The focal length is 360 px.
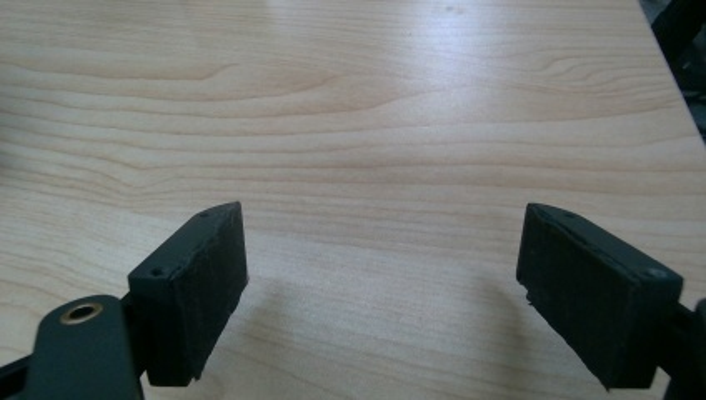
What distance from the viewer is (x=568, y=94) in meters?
0.154

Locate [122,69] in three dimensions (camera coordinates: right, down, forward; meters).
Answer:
(-0.111, -0.064, 0.175)

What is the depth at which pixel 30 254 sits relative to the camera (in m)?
0.120

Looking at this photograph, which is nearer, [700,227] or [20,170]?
[700,227]

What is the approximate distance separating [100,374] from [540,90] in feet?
0.569

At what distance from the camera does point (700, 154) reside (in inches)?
5.31

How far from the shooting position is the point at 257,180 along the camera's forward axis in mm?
134

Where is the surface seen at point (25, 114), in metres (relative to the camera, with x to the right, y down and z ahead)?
(-0.144, -0.038, 0.158)

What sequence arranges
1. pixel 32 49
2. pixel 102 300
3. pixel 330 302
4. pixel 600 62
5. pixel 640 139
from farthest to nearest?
pixel 32 49
pixel 600 62
pixel 640 139
pixel 330 302
pixel 102 300

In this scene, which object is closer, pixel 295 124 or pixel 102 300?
pixel 102 300

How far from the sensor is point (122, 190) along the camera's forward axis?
13.4cm

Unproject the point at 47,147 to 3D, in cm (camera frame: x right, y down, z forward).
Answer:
(-12.5, -2.2, 14.7)

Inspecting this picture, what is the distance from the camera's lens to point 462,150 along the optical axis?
0.456ft

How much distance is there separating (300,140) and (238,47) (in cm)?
7.4

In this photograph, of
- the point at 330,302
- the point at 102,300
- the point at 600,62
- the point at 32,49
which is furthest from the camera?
the point at 32,49

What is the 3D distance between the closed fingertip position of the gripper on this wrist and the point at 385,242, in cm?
0.9

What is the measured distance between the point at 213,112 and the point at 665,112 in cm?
18.8

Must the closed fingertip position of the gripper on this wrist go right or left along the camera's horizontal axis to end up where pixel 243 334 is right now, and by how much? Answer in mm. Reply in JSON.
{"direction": "left", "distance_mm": 40}

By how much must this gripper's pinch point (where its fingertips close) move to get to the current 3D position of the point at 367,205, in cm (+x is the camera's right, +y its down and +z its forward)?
(-0.3, -0.7, 1.4)

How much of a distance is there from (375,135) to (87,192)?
111mm

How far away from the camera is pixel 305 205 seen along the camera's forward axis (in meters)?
0.128

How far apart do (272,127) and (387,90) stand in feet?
0.173

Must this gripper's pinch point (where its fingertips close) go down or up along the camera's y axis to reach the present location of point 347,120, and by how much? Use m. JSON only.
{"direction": "up", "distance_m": 0.041}

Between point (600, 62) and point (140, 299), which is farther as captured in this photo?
point (600, 62)

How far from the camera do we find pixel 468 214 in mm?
123

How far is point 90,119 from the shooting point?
0.511 ft

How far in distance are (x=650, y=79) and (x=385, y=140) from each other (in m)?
0.123
